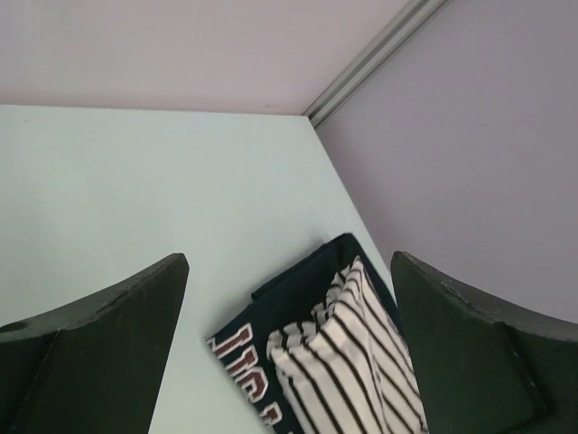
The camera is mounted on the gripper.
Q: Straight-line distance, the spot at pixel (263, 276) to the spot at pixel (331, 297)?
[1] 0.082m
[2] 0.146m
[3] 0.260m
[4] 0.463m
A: 1
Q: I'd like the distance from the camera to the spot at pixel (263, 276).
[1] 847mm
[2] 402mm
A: 2
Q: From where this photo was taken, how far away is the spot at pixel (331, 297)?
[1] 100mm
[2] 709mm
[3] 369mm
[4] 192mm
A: 3
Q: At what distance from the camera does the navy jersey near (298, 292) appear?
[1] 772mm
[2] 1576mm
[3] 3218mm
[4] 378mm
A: 4
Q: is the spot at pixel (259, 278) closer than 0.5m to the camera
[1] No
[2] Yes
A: 2
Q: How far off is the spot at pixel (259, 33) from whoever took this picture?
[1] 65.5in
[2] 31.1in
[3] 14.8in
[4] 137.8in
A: 3
